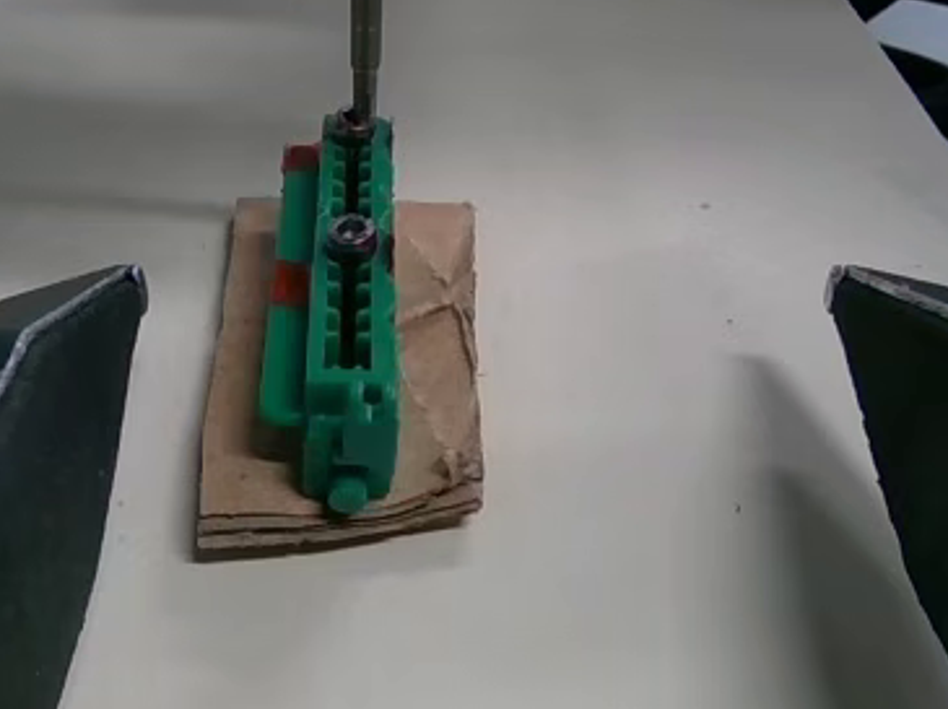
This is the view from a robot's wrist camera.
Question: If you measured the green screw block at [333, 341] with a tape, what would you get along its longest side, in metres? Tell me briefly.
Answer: The estimate for the length of the green screw block at [333, 341] is 0.041 metres.

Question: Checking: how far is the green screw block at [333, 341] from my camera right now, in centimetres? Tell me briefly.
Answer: The green screw block at [333, 341] lies at roughly 9.5 centimetres from the camera.

